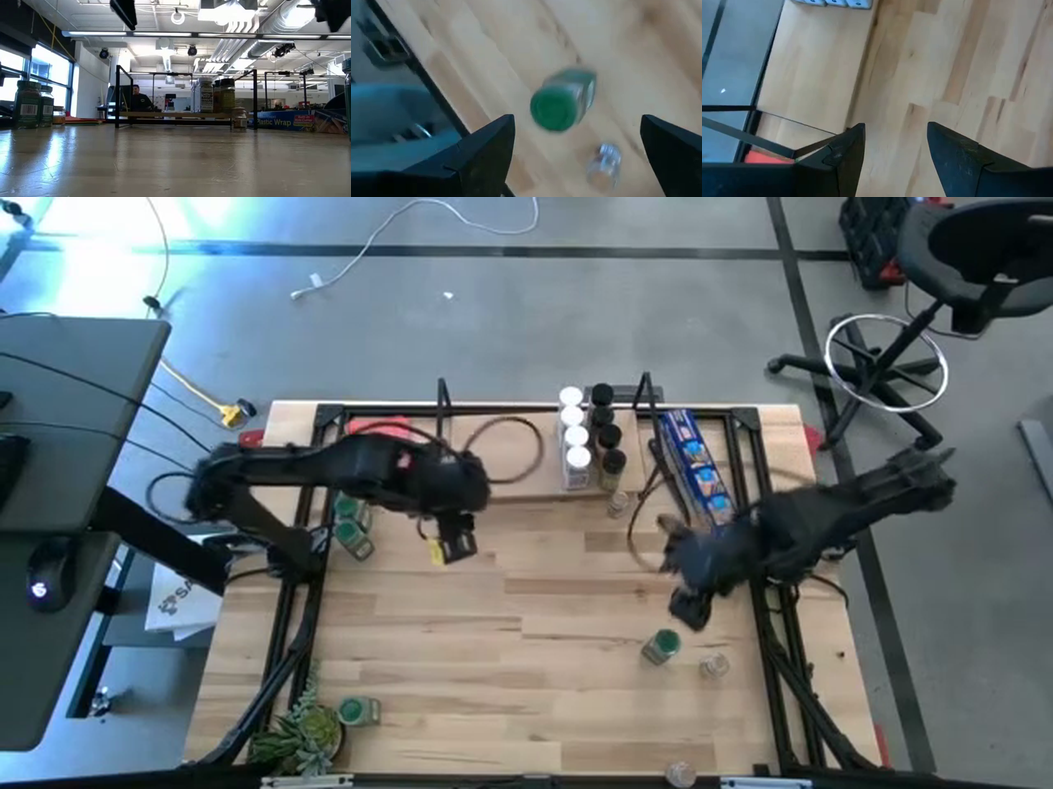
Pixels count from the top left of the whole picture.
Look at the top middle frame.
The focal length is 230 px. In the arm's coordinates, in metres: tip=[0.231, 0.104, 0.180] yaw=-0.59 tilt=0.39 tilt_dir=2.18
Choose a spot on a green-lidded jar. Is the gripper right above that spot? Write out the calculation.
Green-lidded jar: at (560, 101)
Spot straight below the gripper: (621, 68)
Offset right in the image: about -0.039 m
Offset up in the image: about -0.017 m
Image right, in the arm's axes = (cos(yaw), sin(yaw)) = (cos(-0.59), sin(-0.59)) = (0.831, -0.556)
Image up, in the arm's axes = (-sin(yaw), cos(yaw)) = (0.556, 0.831)
Move = offset right * image right + offset up * image up = -0.039 * (0.831, -0.556) + (-0.017) * (0.556, 0.831) = (-0.042, 0.008) m
Target = tip + move = (0.231, 0.104) + (-0.042, 0.008) = (0.189, 0.112) m
Length of the move = sqrt((-0.042)^2 + 0.008^2) = 0.043 m
Lined up (within 0.02 m)? 0.043 >= 0.02, so no
